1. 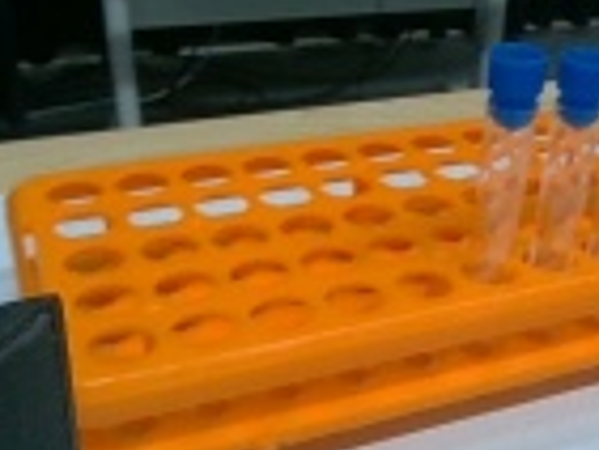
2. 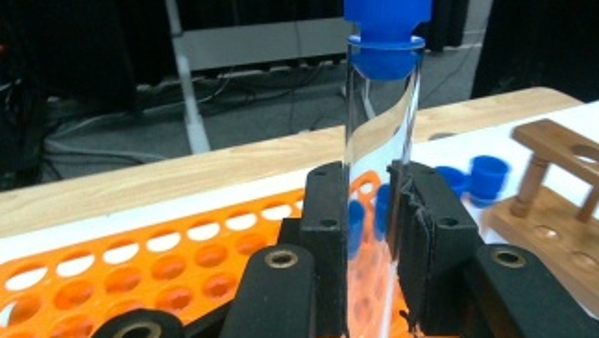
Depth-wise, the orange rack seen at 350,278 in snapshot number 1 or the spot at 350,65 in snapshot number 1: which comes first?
The orange rack seen at 350,278 in snapshot number 1

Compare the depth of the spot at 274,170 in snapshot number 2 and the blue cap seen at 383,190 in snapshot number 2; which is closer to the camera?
The blue cap seen at 383,190 in snapshot number 2

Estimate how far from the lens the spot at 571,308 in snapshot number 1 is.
Approximately 283 mm

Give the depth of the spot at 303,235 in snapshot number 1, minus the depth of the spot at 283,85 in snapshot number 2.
-1790 mm

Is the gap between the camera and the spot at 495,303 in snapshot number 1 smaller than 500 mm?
Yes

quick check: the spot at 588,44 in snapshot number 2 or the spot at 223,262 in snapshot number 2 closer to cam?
The spot at 223,262 in snapshot number 2

